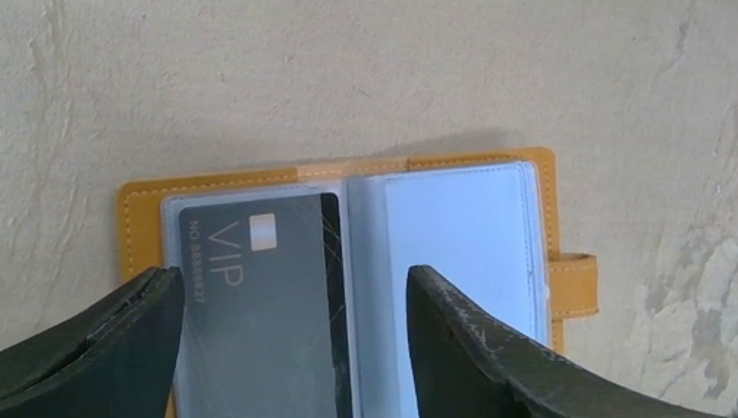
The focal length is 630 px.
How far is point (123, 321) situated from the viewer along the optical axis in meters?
0.10

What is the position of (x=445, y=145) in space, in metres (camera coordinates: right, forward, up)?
(0.028, 0.240, 0.024)

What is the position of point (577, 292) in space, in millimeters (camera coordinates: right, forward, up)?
(76, 239, -30)

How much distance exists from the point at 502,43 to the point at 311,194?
10.7cm

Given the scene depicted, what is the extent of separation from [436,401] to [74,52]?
136 millimetres

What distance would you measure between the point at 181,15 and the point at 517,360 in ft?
0.48

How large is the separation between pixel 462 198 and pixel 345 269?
47 millimetres

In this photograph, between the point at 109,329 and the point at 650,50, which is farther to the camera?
the point at 650,50

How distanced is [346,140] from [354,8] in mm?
46

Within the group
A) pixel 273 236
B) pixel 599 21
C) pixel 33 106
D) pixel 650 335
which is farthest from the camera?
pixel 650 335

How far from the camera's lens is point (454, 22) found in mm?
239

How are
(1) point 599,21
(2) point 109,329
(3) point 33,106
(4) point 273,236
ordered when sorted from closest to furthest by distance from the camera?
(2) point 109,329, (3) point 33,106, (4) point 273,236, (1) point 599,21

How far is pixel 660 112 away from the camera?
0.31m

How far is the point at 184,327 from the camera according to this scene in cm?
18.2

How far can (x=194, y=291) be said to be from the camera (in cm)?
18.3

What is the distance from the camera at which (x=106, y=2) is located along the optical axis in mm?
174

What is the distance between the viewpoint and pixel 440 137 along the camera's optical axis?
23.9 centimetres

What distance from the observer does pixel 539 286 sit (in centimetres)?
23.1

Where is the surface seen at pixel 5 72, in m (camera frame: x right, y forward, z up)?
(-0.099, 0.162, 0.037)

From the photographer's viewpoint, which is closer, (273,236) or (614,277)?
(273,236)

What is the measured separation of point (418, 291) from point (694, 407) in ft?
0.86

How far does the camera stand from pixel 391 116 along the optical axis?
0.23 meters
